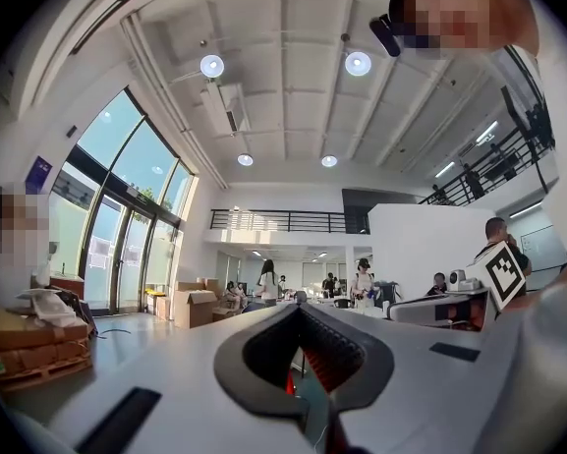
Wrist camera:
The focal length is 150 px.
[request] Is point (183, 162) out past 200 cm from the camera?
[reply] yep
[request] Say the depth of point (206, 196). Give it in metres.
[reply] Somewhere near 5.059 m.
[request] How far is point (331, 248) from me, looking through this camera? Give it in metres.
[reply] Maybe 5.128 m.
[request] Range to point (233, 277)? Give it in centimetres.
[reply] Roughly 724.7 cm.
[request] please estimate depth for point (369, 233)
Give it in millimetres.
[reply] Around 5165 mm.
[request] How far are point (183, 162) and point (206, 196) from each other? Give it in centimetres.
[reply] 140.7 cm
